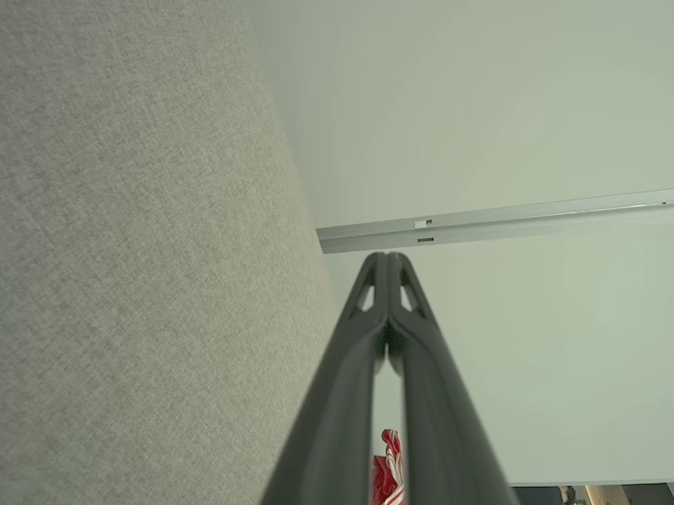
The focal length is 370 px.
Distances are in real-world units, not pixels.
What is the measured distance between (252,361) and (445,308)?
68.3 cm

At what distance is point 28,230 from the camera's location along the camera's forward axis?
0.14 m

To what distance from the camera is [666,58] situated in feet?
1.69

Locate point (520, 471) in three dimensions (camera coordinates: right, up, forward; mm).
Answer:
(602, -724, 1144)

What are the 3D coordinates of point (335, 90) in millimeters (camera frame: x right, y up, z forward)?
(-2, 291, 647)

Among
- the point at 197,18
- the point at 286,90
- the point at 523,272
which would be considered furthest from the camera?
the point at 523,272

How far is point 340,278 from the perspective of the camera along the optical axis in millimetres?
883

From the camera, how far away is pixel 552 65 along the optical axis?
556 millimetres

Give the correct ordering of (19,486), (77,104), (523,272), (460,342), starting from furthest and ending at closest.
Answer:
(460,342), (523,272), (77,104), (19,486)

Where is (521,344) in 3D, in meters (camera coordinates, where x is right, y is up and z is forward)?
(0.465, -0.234, 0.884)

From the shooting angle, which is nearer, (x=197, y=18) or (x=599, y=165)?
(x=197, y=18)

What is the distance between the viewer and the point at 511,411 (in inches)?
39.95

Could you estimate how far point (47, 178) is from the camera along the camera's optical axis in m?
0.15

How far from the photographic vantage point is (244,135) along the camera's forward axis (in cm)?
29.1

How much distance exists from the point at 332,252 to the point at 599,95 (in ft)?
1.96

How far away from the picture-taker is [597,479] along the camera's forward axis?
3.544 ft

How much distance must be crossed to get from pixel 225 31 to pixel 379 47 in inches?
15.52

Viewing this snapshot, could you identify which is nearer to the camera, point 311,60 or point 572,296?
point 311,60

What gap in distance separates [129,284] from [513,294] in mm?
816

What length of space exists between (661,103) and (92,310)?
2.653 ft

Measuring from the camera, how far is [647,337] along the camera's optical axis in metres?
0.79

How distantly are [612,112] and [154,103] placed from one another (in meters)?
0.70

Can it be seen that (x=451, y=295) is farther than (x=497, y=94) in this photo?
Yes
